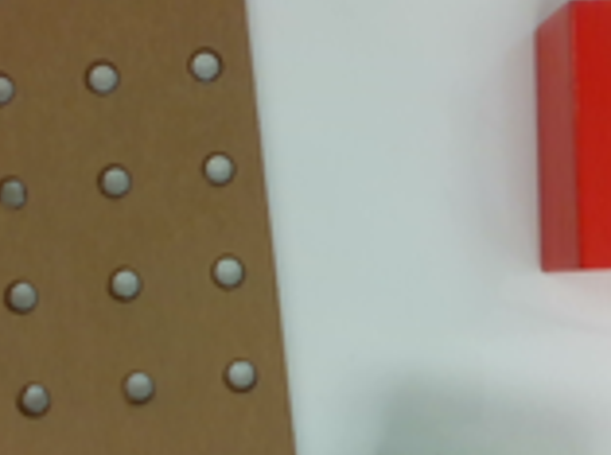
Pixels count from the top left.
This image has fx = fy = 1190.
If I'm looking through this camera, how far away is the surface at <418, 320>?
Approx. 287mm
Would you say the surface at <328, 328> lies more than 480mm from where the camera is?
No
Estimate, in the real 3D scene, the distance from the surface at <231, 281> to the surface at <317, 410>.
Approx. 37mm
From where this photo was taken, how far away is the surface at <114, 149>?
Approx. 280mm
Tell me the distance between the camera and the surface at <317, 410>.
Approx. 284mm
